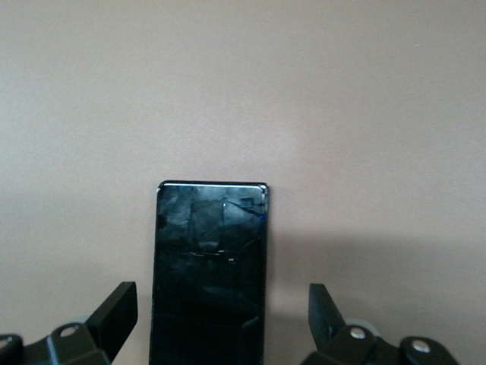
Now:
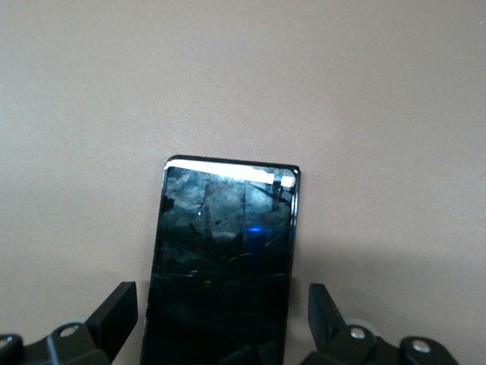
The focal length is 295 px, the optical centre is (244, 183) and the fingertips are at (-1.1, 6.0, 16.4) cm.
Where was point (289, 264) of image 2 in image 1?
[264, 261]
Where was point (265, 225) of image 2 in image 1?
[241, 234]
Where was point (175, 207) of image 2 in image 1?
[168, 224]
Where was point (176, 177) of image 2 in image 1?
[166, 199]
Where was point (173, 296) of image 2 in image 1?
[171, 296]
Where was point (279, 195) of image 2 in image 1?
[251, 209]
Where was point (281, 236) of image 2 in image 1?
[254, 241]
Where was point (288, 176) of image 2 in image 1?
[258, 192]
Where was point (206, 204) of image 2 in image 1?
[193, 220]
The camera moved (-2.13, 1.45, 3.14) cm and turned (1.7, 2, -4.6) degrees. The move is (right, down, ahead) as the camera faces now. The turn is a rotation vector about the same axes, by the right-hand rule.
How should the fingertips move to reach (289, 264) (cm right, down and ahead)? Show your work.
Same point in image 1: (264, 261)
Lens distortion: small
With the camera's turn undone = (264, 261) rotated by (-1.7, -2, 4.6) degrees = (247, 271)
Shift in x = 247 - 289 = -42 px
Pixels from centre = 247 - 244 = 3 px
Depth = (focal length × move right - pixels from centre × move ahead) / shift = (295 × (-2.13) - 3 × 3.14) / (-42) = (-628.35 - 9.42) / (-42) = -637.77 / (-42) = 15.2 cm
Right of the camera = (x - centre x) × depth / focal length = (289 - 244) × 15.2 / 295 = 2.3 cm
Down from the camera = (y - centre y) × depth / focal length = (264 - 183) × 15.2 / 295 = 4.2 cm
From the fingertips = (right, down, depth) - fingertips = (2.3, 4.2, 15.2) - (-1.1, 6.0, 16.4) = (3.4, -1.8, -1.2) cm
Is that point where the fingertips would close? no
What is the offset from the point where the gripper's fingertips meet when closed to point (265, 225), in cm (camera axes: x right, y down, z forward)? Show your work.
Same point in image 1: (241, 234)
Lens distortion: small
With the camera's turn undone = (241, 234) rotated by (-1.7, -2, 4.6) degrees = (226, 242)
Shift in x = 226 - 265 = -39 px
Pixels from centre = 226 - 244 = -18 px
Depth = (focal length × move right - pixels from centre × move ahead) / shift = (295 × (-2.13) - (-18) × 3.14) / (-39) = (-628.35 - (-56.52)) / (-39) = -571.83 / (-39) = 14.7 cm
Right of the camera = (x - centre x) × depth / focal length = (265 - 244) × 14.7 / 295 = 1.0 cm
Down from the camera = (y - centre y) × depth / focal length = (225 - 183) × 14.7 / 295 = 2.1 cm
From the fingertips = (right, down, depth) - fingertips = (1.0, 2.1, 14.7) - (-1.1, 6.0, 16.4) = (2.1, -3.9, -1.7) cm
Is that point where the fingertips would close? no
